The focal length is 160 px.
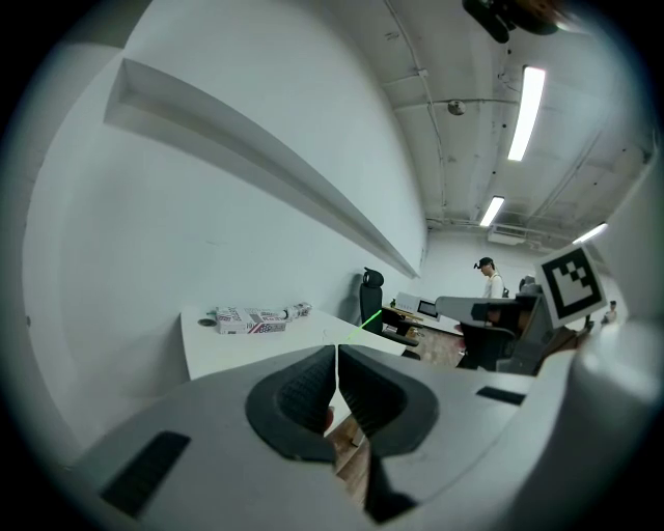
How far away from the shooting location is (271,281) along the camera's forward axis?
773 mm

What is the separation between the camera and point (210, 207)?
19.56 inches

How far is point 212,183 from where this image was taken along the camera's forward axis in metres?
0.481

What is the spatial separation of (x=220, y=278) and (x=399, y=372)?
28.04 inches

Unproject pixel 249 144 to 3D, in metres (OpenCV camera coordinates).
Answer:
(-0.368, -0.533, 0.539)

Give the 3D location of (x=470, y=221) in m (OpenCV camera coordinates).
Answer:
(3.826, -1.233, 3.461)

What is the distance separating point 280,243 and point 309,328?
0.454 m

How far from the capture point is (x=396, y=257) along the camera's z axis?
234.1 cm

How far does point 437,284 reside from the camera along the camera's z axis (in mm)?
4105

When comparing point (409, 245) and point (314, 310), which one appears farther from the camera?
point (409, 245)

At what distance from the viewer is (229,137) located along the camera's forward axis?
0.476 meters

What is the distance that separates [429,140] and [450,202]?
6.939 feet

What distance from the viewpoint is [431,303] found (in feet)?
5.988

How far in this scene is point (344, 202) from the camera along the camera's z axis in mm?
981

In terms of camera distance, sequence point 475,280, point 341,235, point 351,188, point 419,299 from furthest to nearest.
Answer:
point 475,280 > point 419,299 > point 341,235 > point 351,188

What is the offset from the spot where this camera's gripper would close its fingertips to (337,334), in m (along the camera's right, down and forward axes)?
(0.013, 0.278, 0.603)

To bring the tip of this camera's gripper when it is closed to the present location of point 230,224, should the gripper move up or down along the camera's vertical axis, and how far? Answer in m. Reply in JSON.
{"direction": "up", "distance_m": 0.225}

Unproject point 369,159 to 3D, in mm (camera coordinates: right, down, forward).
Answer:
(289, -841, 1081)

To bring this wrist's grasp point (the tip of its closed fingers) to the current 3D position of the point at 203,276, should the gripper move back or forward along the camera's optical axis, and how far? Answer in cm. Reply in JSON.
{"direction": "forward", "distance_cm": 40.5}

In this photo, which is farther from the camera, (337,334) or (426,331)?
(426,331)

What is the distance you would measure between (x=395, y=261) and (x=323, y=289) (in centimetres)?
182.8

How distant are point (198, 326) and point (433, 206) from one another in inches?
177.93

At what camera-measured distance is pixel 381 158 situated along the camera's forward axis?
4.094 ft

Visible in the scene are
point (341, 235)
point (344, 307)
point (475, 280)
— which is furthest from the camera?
point (475, 280)

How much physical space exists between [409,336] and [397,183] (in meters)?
3.212

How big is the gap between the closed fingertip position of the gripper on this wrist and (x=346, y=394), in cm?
4.2

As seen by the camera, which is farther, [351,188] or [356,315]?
[356,315]
